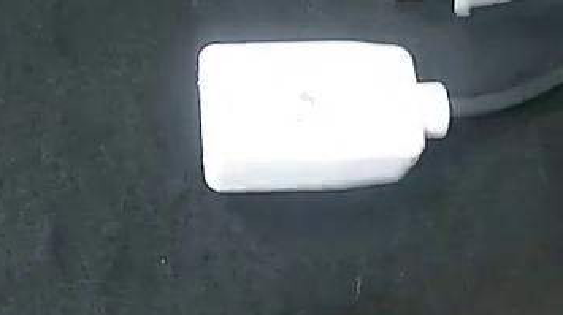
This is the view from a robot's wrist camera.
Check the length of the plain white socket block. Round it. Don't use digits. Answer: Six centimetres.
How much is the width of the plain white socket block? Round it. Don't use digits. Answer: Three centimetres.
